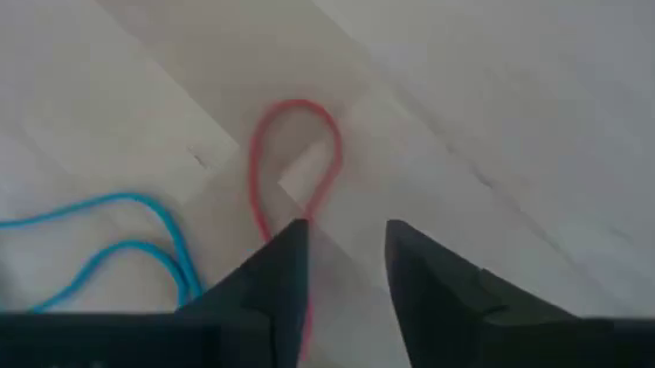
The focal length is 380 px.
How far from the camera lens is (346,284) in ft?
0.39

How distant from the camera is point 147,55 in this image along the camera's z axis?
116mm

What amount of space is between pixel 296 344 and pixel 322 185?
0.05 meters

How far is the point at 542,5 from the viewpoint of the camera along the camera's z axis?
4.43 inches

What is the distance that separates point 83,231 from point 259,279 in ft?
0.28

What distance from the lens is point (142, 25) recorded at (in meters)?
0.12

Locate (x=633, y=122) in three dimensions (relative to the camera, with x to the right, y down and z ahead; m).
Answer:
(0.090, -0.018, 0.114)

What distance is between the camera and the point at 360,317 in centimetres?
11.9

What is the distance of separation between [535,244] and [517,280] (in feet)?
0.04

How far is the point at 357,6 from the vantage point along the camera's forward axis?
114mm

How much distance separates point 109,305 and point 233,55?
0.293 feet

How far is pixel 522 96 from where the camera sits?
0.11m

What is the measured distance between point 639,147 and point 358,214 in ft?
0.28

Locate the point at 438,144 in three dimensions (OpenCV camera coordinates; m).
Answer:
(0.033, -0.012, 0.115)

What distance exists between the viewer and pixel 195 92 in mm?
116

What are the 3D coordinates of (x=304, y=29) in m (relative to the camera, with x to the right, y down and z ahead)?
(-0.007, -0.047, 0.114)

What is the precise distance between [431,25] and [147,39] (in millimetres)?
87

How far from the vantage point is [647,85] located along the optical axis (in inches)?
4.45
